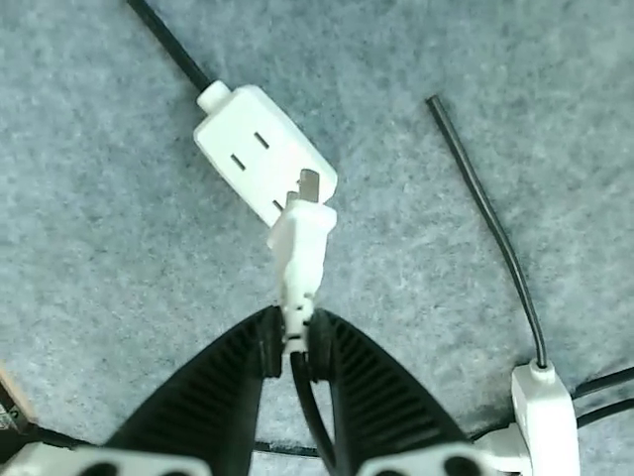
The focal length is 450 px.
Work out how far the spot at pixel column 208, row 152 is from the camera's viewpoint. About 15.5 centimeters
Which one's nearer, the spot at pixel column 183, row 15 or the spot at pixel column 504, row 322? The spot at pixel column 183, row 15
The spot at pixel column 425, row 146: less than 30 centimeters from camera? Yes
